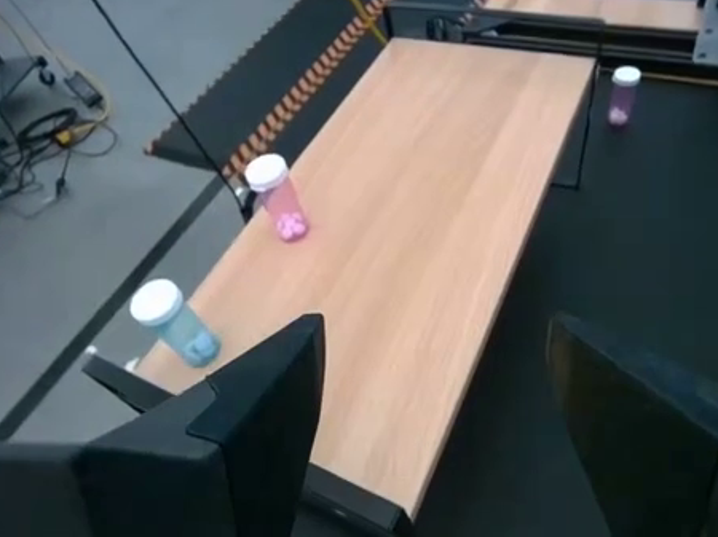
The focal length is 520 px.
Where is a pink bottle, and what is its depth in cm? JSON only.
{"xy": [268, 179], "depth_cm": 32.2}
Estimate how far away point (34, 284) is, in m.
1.82
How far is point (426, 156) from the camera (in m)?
0.40
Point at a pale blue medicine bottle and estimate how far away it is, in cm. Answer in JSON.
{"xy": [158, 308], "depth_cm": 27.4}
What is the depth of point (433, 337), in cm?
30.3
